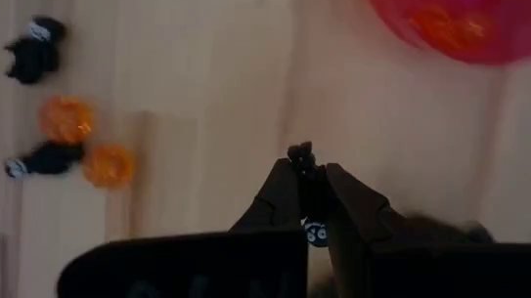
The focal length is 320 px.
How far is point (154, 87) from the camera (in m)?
0.166
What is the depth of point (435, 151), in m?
0.193
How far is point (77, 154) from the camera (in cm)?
16.1
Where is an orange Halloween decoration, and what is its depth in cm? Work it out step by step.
Location: (66, 115)
Opposite edges: (39, 120), (92, 120)
Apparent size = 92 - 39 = 53 px
Physical size: about 2.6 cm
Depth = focal length * physical size / apparent size = 320 * 2.6 / 53 = 15.7 cm
